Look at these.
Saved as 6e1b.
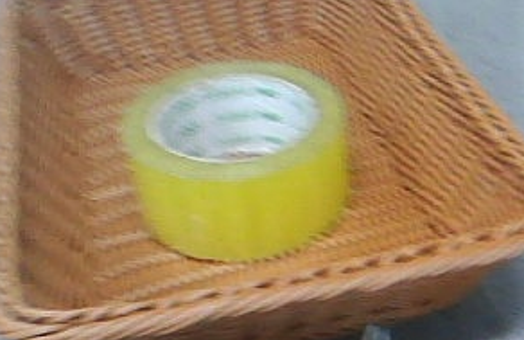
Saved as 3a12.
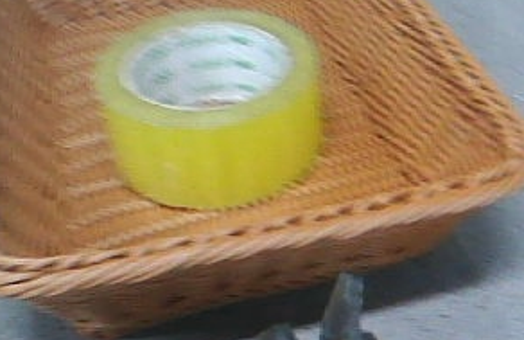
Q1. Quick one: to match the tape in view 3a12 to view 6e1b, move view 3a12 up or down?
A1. down

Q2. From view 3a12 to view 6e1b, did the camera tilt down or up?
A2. up

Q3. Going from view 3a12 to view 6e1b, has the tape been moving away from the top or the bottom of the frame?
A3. the top

